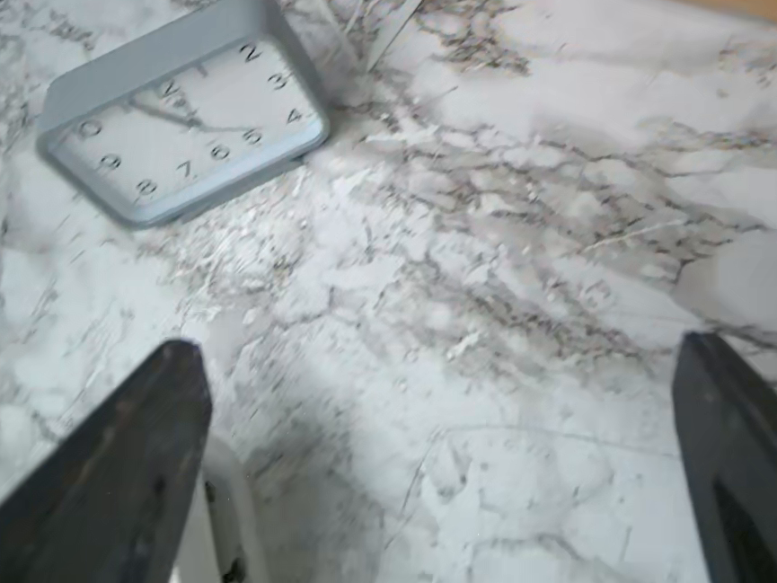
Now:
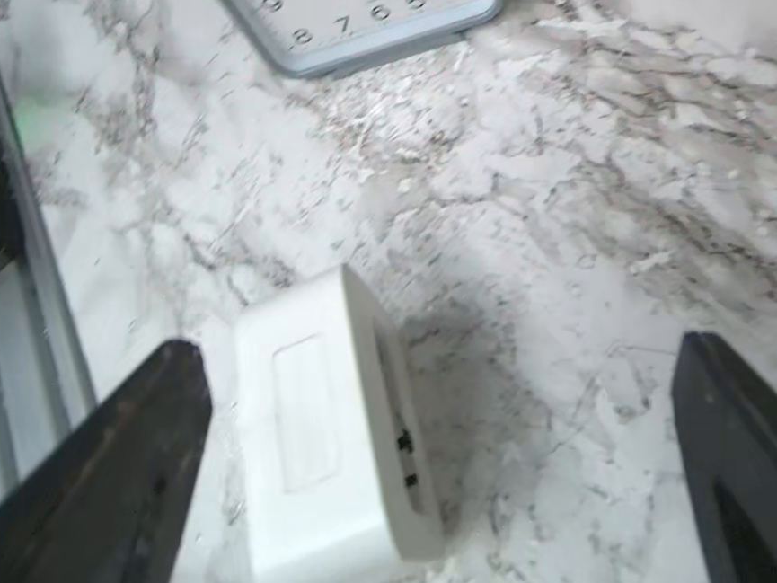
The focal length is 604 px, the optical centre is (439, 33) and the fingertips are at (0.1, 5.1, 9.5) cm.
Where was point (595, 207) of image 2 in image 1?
[417, 303]
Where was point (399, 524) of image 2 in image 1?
out of view
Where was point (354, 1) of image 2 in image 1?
[192, 146]
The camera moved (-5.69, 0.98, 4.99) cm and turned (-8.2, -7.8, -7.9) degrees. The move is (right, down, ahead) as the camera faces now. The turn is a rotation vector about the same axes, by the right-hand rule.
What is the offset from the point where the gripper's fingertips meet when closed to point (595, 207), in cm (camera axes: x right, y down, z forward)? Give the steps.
Same point in image 1: (417, 303)
Lens distortion: small
Without the rotation = (417, 303) rotated by (8.2, 7.8, 7.9) degrees = (469, 205)
Parallax in x = 469 - 595 = -126 px
Pixels from centre = 469 - 439 = 30 px
Depth = (focal length * move right - pixels from centre * move ahead) / parallax = (604 * (-5.69) - 30 * 4.99) / (-126) = (-3436.76 - 149.7) / (-126) = -3586.46 / (-126) = 28.5 cm
Right of the camera ~ 7.4 cm
Down from the camera ~ 7.6 cm
Offset = (right, down, depth) - fingertips = (7.4, 7.6, 28.5) - (0.1, 5.1, 9.5) = (7.3, 2.5, 19.0) cm
If I closed now, would that point be between the fingertips? no
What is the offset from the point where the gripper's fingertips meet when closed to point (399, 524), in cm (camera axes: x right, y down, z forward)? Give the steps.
Same point in image 1: out of view, so can't triangulate
Estimated depth ~ 18.5 cm
Right of the camera ~ -1.2 cm
Down from the camera ~ 14.1 cm
Offset = (right, down, depth) - fingertips = (-1.2, 14.1, 18.5) - (0.1, 5.1, 9.5) = (-1.3, 9.0, 9.0) cm
If I closed now, would that point be between the fingertips? no
